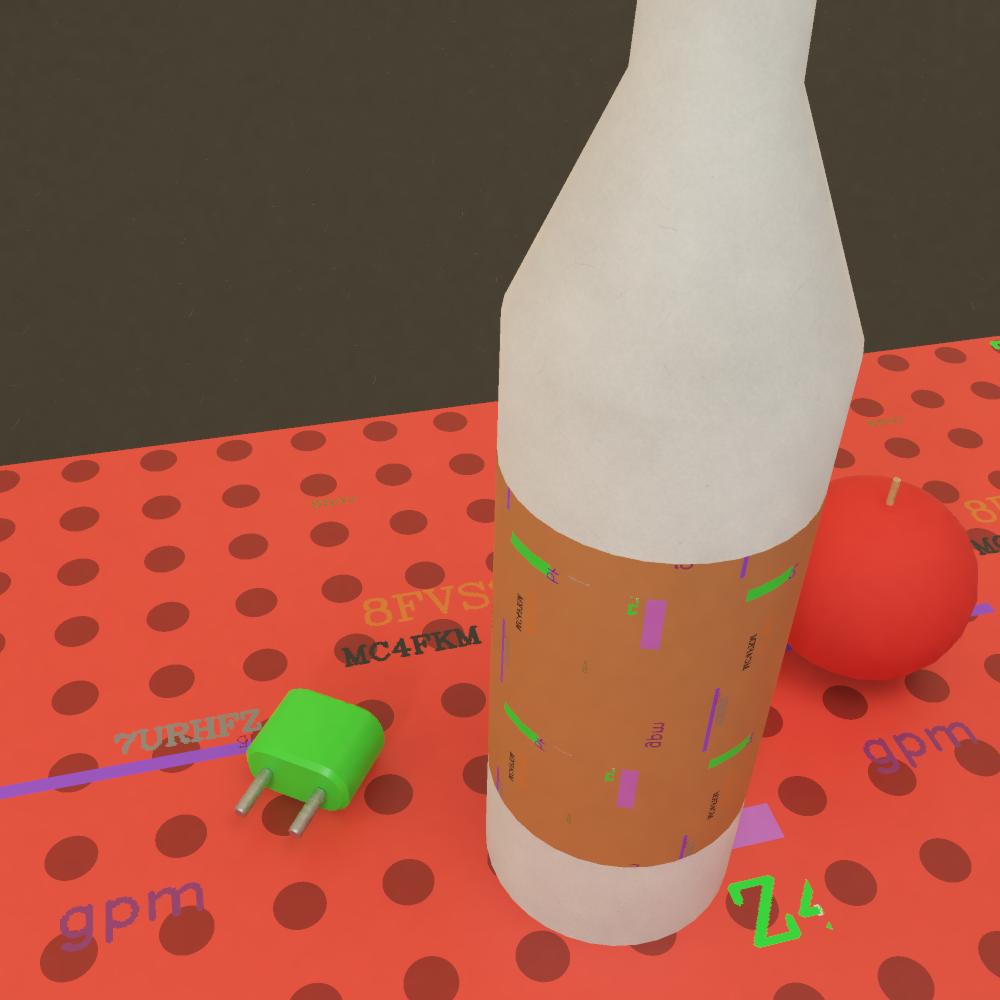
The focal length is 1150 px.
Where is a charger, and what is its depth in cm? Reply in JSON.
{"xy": [312, 754], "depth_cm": 35.5}
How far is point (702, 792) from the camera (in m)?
0.292
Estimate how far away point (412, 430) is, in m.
0.524
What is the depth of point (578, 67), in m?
3.545
